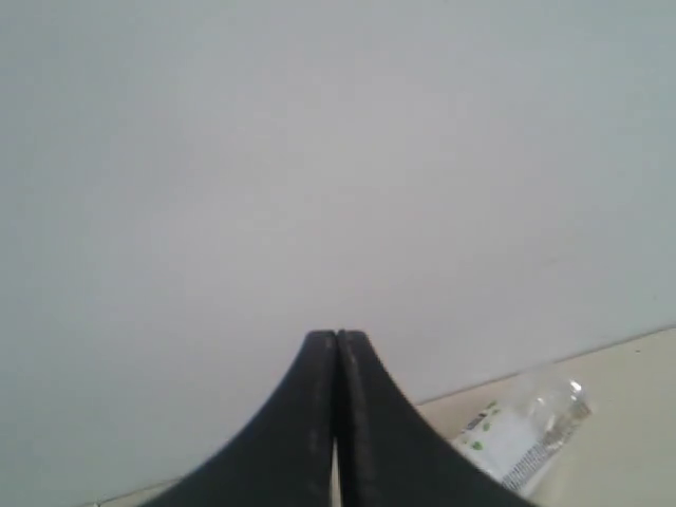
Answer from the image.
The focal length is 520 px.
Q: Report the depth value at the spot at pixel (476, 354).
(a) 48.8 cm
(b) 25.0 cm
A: (a)
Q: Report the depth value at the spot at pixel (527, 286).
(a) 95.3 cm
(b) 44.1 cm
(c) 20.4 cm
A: (b)
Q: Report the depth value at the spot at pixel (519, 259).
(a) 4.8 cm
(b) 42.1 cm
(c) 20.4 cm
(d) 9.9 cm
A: (b)
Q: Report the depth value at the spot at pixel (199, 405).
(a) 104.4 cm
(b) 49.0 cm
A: (b)
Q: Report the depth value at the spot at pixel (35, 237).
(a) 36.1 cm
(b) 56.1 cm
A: (a)
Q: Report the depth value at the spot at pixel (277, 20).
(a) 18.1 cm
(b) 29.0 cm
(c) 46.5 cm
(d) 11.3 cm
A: (b)
